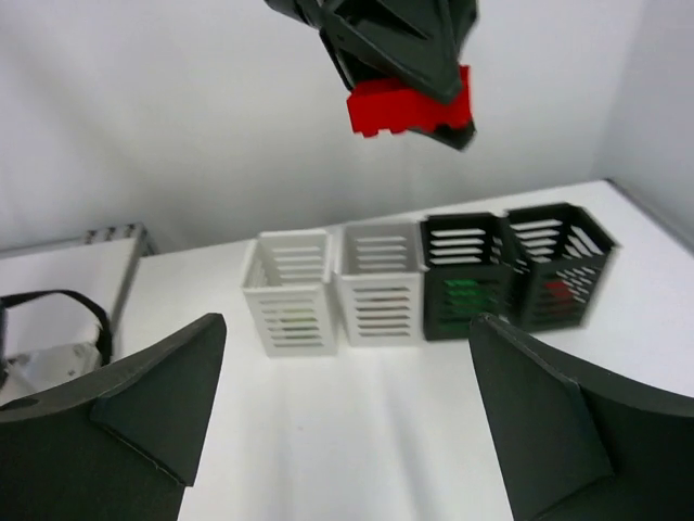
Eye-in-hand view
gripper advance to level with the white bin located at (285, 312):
15 cm
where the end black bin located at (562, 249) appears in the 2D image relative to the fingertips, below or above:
above
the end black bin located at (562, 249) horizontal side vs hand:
right
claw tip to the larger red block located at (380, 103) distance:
13 cm
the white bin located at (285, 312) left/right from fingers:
left 6 cm
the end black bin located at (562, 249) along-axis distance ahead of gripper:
23 cm
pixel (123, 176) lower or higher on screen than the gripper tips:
higher
